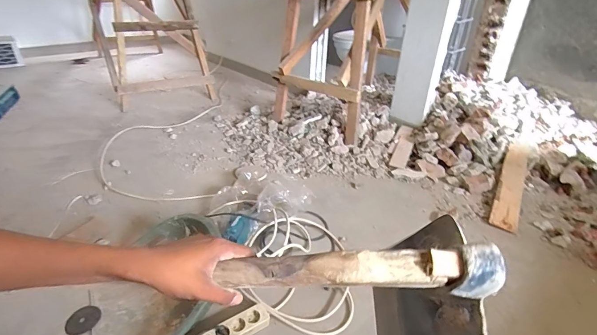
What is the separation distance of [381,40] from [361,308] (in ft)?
7.03

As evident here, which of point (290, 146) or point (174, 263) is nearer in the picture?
point (174, 263)

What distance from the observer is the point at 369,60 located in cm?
275.0

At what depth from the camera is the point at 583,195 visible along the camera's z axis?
4.912 ft

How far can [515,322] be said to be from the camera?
93.9 cm

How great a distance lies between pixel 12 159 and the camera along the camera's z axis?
1.67 m

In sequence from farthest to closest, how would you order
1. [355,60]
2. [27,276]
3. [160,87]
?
[160,87] > [355,60] > [27,276]

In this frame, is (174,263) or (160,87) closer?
(174,263)

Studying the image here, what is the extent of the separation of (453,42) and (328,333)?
1873 millimetres

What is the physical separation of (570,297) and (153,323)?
48.53 inches

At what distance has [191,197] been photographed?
1477 mm

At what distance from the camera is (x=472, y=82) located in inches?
80.03

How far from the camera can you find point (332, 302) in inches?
40.07

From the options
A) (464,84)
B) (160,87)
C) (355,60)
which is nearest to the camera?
(355,60)

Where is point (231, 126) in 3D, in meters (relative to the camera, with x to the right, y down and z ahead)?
(-0.411, -0.250, 2.099)

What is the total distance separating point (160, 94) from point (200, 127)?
0.58 meters

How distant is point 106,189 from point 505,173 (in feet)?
5.98

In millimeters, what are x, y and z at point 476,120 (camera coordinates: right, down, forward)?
(903, -240, 1727)

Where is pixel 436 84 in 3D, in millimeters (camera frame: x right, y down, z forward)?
(774, -467, 1912)

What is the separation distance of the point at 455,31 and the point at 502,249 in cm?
136.9

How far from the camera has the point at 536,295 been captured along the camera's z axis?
3.388ft

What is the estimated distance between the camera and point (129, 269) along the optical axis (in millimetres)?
371

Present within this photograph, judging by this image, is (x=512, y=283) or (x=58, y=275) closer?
(x=58, y=275)
